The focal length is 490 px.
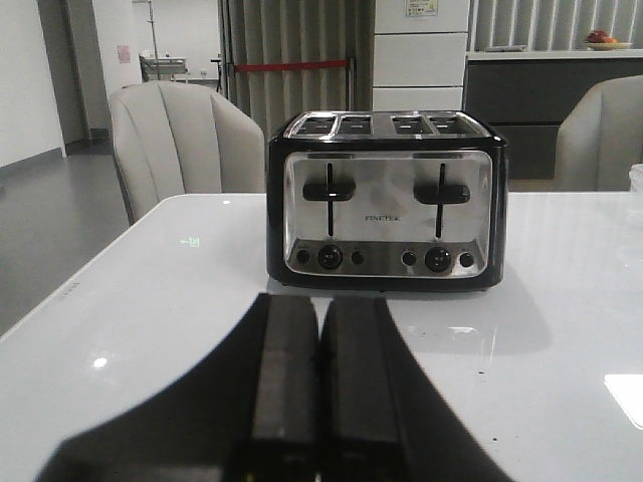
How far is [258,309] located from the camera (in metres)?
0.108

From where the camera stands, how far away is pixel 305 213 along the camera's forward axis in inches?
20.75

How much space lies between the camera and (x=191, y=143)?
1580mm

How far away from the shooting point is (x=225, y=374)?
0.084m

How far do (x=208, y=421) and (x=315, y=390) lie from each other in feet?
0.066

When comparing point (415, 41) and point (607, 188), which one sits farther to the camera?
point (415, 41)

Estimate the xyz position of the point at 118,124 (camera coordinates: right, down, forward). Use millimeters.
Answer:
(-585, -271, 1419)

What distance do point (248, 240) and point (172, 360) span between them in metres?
0.289

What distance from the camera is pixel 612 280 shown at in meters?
0.575

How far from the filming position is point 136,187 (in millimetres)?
1410

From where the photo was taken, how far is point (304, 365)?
0.090 metres

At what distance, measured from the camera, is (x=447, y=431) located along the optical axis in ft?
0.241

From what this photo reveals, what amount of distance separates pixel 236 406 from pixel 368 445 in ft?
0.067

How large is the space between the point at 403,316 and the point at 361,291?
2.54 inches

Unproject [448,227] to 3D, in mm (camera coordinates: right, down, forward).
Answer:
(132, 9, 517)

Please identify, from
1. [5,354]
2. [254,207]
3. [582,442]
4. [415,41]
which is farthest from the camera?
[415,41]

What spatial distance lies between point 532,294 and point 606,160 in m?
1.304

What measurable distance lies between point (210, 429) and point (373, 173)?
17.65 inches

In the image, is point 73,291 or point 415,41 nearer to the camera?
point 73,291

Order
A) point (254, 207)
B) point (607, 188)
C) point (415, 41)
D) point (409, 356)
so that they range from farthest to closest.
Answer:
point (415, 41)
point (607, 188)
point (254, 207)
point (409, 356)

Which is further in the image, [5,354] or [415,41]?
[415,41]

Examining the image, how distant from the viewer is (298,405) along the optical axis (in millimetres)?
78

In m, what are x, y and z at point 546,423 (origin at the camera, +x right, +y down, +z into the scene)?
(0.162, 0.148, 0.360)
